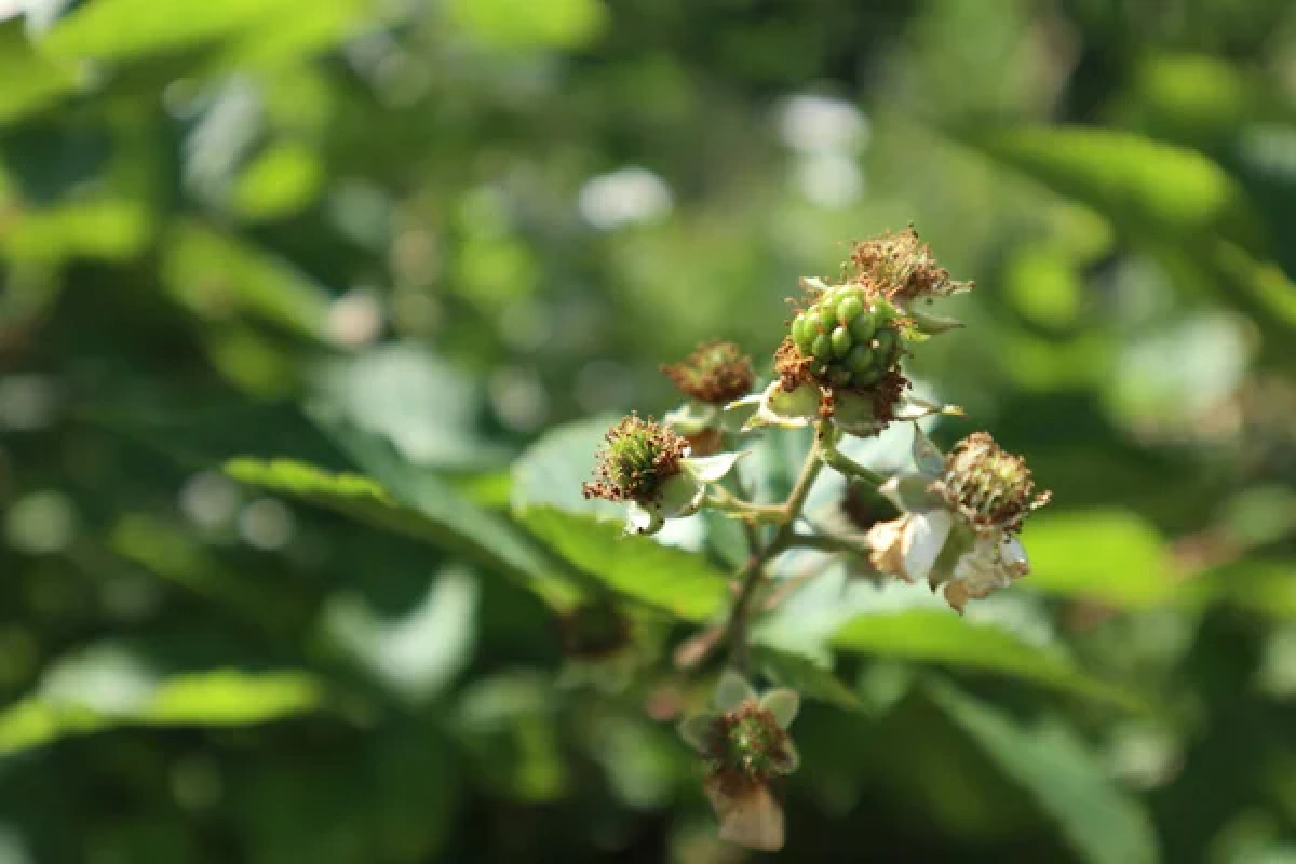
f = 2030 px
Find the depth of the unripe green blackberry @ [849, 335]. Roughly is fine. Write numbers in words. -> Seven inches
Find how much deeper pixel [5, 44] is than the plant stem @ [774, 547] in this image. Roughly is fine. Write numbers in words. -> Three inches
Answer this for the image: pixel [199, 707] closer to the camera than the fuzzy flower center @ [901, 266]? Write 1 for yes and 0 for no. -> 0
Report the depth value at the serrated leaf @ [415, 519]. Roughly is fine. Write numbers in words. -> Eight inches
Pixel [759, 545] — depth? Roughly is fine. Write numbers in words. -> Eight inches
